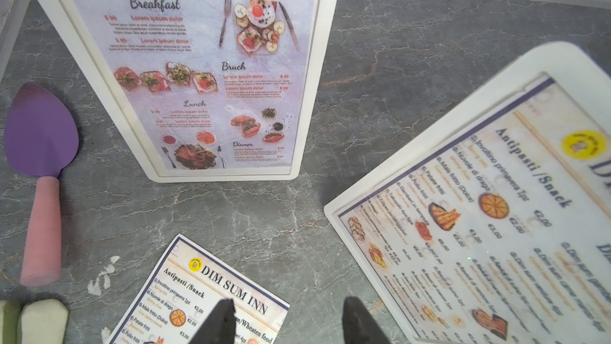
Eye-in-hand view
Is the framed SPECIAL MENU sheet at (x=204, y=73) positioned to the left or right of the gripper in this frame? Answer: Left.
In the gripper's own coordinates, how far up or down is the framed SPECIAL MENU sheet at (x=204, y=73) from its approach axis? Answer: Up 7.0 centimeters.
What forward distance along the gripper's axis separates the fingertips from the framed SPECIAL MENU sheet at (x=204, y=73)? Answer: 12.6 centimeters.
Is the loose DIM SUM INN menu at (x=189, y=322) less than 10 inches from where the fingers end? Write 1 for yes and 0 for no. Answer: 1
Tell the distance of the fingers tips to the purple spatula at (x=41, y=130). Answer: 33.6 centimeters.
